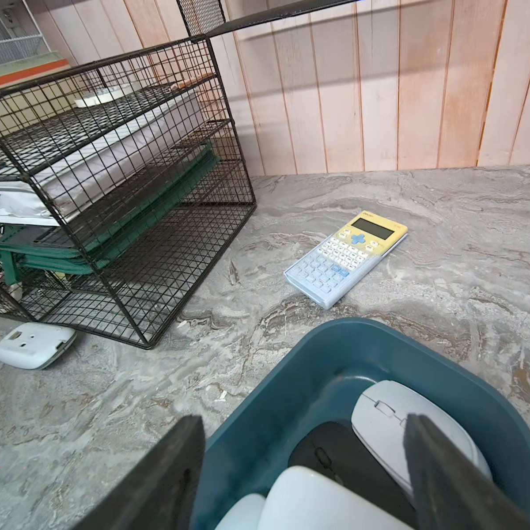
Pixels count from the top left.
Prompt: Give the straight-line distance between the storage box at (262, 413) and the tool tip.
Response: 146 millimeters.

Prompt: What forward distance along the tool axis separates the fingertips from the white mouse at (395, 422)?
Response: 86 millimeters.

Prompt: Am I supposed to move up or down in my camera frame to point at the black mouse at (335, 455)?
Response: Down.

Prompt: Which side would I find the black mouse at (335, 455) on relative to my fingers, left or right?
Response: Right.

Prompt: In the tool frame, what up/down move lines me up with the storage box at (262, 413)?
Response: Down by 109 millimeters.

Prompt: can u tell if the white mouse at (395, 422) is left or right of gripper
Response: Right.

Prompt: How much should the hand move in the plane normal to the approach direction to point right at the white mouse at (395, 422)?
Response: Right by 65 millimeters, down by 112 millimeters.

